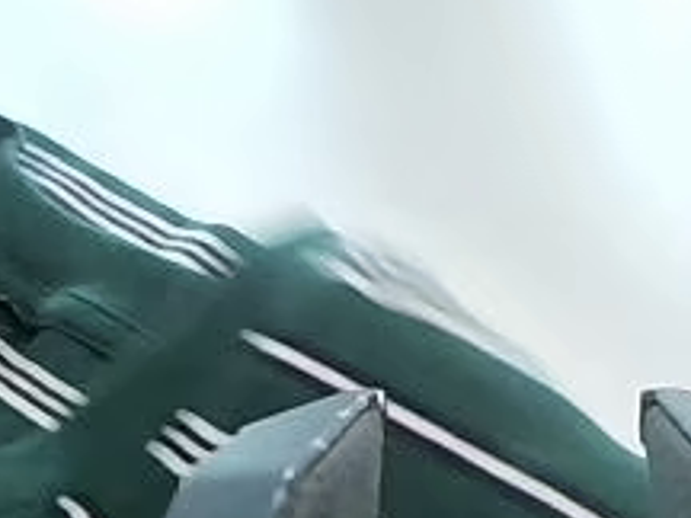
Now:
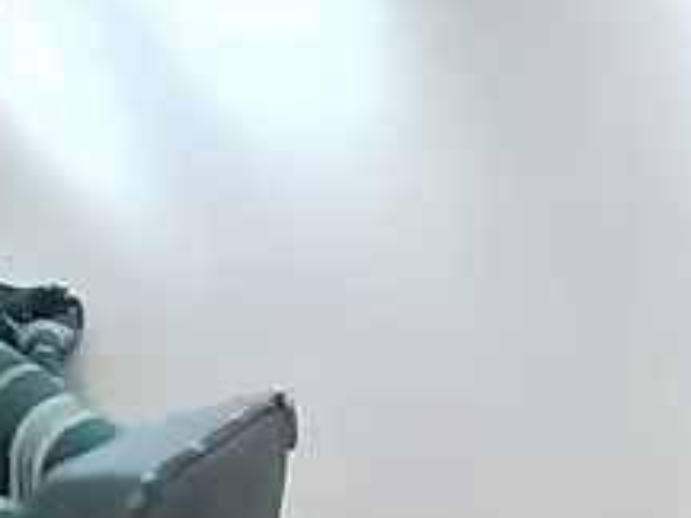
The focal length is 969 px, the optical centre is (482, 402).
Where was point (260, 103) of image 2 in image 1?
[63, 50]
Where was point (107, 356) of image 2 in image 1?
out of view
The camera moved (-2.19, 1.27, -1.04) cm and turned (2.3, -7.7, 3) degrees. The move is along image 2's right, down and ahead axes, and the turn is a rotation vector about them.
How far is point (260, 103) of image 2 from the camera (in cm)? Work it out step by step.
Match in image 1: (63, 50)
Lens distortion: small
With the camera's turn undone = (63, 50) rotated by (-2.3, 7.7, -3) degrees = (199, 127)
Shift in x = 199 - 260 = -61 px
Pixels from centre = 199 - 482 = -283 px
Depth = (focal length · move right - pixels from centre · move ahead) / shift = (969 · (-2.19) - (-283) · (-1.04)) / (-61) = (-2122.11 - 294.32) / (-61) = -2416.43 / (-61) = 39.6 cm
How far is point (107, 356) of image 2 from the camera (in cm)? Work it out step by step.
Match in image 1: out of view, so can't triangulate
Estimated depth ≈ 28.8 cm
